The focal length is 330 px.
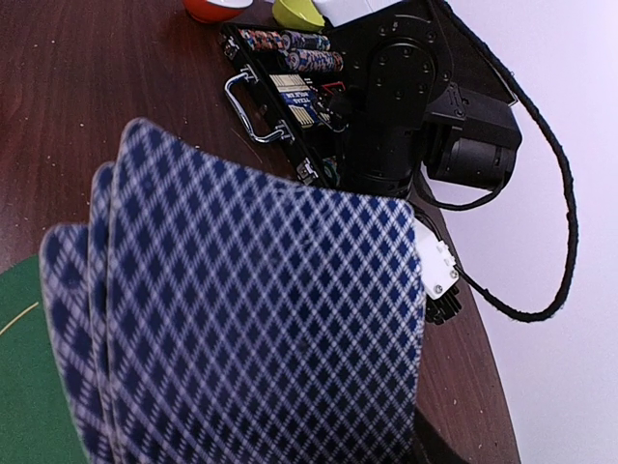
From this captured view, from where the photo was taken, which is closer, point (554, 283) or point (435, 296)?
point (435, 296)

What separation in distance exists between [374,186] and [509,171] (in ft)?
0.340

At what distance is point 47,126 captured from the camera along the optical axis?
0.756ft

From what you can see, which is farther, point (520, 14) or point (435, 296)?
point (520, 14)

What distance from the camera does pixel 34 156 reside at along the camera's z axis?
215 millimetres

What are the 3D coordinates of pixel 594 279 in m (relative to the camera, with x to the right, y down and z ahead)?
(0.438, 0.078, 0.375)

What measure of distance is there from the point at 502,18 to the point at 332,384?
623 mm

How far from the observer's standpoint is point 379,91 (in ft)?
0.564

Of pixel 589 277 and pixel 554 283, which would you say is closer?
pixel 589 277

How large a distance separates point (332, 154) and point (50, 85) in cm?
34.9

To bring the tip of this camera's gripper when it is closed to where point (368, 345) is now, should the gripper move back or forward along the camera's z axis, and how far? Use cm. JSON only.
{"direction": "back", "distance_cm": 2.8}

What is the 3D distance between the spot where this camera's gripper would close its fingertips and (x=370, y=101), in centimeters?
15.8

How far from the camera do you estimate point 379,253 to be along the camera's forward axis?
0.066 metres

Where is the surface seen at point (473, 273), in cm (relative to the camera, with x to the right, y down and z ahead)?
(28.7, 7.8, 53.5)

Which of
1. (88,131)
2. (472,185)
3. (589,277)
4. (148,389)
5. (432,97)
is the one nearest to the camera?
(148,389)

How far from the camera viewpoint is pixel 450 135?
0.668 ft

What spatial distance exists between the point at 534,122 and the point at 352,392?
0.542m

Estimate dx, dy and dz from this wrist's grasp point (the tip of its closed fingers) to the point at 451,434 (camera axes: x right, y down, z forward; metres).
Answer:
(0.193, 0.234, 0.280)

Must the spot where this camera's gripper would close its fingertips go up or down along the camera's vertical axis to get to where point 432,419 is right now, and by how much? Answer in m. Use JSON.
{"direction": "down", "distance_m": 0.195}

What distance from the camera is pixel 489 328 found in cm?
51.6

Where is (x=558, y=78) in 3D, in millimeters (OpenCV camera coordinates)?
(386, -237, 377)

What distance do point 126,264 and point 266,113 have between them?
37.0 cm

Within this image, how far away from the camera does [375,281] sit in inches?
2.60

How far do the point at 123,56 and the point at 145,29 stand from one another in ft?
0.228

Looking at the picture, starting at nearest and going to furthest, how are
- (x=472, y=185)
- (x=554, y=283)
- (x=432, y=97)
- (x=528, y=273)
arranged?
(x=432, y=97) < (x=472, y=185) < (x=554, y=283) < (x=528, y=273)

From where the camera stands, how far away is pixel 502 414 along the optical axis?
46.2cm

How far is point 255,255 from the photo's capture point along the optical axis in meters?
0.060
